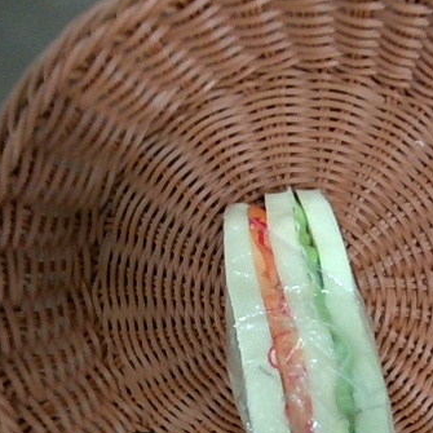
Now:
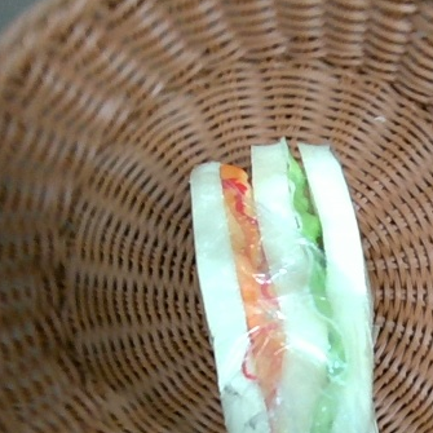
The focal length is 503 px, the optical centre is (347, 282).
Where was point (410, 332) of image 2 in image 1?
[419, 351]
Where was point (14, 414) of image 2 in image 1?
[40, 379]
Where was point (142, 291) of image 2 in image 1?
[171, 277]
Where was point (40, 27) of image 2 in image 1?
[110, 21]
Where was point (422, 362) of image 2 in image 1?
[426, 379]
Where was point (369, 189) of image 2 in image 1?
[399, 209]
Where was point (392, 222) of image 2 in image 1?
[417, 245]
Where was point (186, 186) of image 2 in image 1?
[224, 186]
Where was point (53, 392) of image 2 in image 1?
[76, 361]
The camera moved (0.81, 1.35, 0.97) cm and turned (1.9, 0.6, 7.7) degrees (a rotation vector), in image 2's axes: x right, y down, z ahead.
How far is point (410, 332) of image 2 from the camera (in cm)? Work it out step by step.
Same point in image 1: (419, 351)
Lens distortion: small
Corrected for the turn = (419, 351) rotated by (-1.9, -0.6, -7.7) degrees = (424, 358)
Disparity in y = 358 − 332 = 26 px
Pixels from centre = 358 − 282 = 76 px
Depth = (focal length × move down − pixels from centre × move ahead) ÷ disparity = (503 × 1.35 − 76 × 0.97) ÷ 26 = (679.05 − 73.72) ÷ 26 = 605.33 ÷ 26 = 23.3 cm
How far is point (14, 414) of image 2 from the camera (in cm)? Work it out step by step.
Same point in image 1: (40, 379)
Lens distortion: small
Corrected for the turn = (40, 379) rotated by (-1.9, -0.6, -7.7) degrees = (47, 438)
Disparity in x = 47 − 14 = 33 px
Pixels from centre = 47 − 347 = -300 px
Depth = (focal length × move right − pixels from centre × move ahead) ÷ disparity = (503 × 0.81 − (-300) × 0.97) ÷ 33 = (407.43 − (-291)) ÷ 33 = 698.43 ÷ 33 = 21.2 cm
